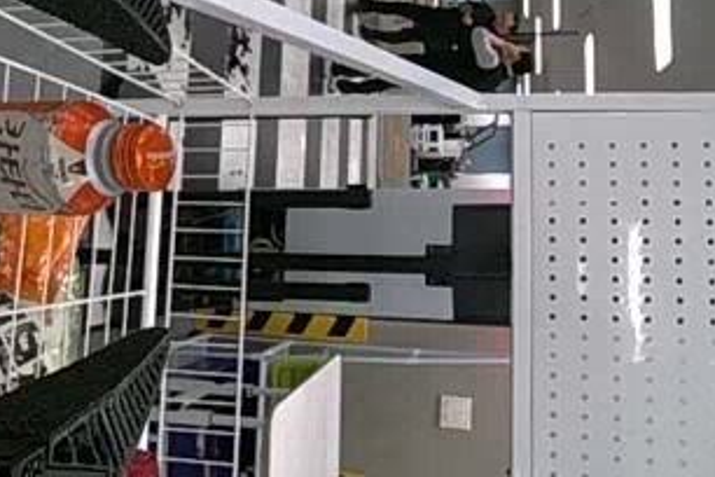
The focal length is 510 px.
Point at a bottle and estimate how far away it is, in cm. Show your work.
Position in the image: (47, 157)
Opposite edges: (63, 104), (63, 213)
Size in pixels = 213 - 104 = 109 px
True size ~ 5.9 cm
Depth = focal length * true size / size in pixels = 510 * 5.9 / 109 = 27.6 cm
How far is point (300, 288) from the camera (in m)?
1.693
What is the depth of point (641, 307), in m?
0.408
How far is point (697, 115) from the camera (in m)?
0.418
